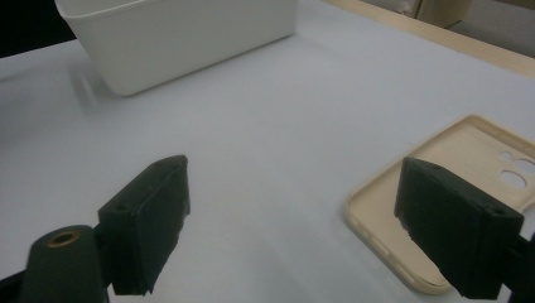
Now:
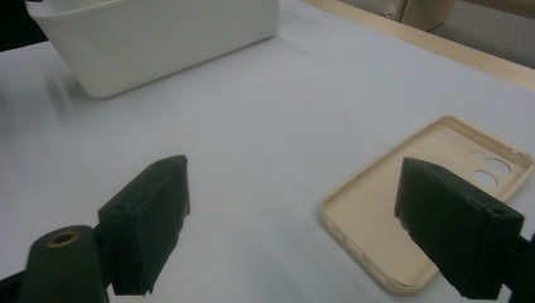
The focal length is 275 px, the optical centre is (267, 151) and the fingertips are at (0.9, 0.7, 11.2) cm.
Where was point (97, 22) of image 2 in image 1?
[123, 21]
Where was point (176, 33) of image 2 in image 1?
[197, 32]
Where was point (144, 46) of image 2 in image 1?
[166, 44]
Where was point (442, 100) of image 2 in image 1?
[466, 99]
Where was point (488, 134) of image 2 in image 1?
[516, 134]
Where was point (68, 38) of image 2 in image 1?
[94, 37]
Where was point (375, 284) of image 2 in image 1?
[402, 283]
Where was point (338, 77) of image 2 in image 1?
[359, 76]
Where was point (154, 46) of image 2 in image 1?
[176, 44]
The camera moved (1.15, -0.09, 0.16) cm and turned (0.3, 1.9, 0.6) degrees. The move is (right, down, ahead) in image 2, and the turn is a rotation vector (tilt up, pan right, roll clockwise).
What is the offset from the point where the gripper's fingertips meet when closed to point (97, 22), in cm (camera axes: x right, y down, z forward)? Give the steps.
In image 1: (123, 21)
Lens distortion: small
Without the rotation = (123, 21) rotated by (-0.3, -1.9, -0.6) degrees = (110, 22)
Disparity in x = 110 - 97 = 13 px
Pixels from centre = 110 - 267 = -157 px
Depth = (focal length * move right - pixels from centre * move ahead) / disparity = (275 * 1.15 - (-157) * 0.16) / 13 = (316.25 - (-25.12)) / 13 = 341.37 / 13 = 26.3 cm
Right of the camera ≈ -16.4 cm
Down from the camera ≈ -12.4 cm
Offset = (right, down, depth) - fingertips = (-16.4, -12.4, 26.3) - (0.9, 0.7, 11.2) = (-17.3, -13.1, 15.1) cm
Is that point where the fingertips would close? no
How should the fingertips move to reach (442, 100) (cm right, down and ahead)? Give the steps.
In image 1: (466, 99)
Lens distortion: small
Without the rotation = (466, 99) rotated by (-0.3, -1.9, -0.6) degrees = (452, 100)
Disparity in x = 452 - 442 = 10 px
Pixels from centre = 452 - 267 = 185 px
Depth = (focal length * move right - pixels from centre * move ahead) / disparity = (275 * 1.15 - 185 * 0.16) / 10 = (316.25 - 29.6) / 10 = 286.65 / 10 = 28.7 cm
Right of the camera ≈ 18.5 cm
Down from the camera ≈ -5.3 cm
Offset = (right, down, depth) - fingertips = (18.5, -5.3, 28.7) - (0.9, 0.7, 11.2) = (17.6, -6.0, 17.5) cm
Is that point where the fingertips would close? no
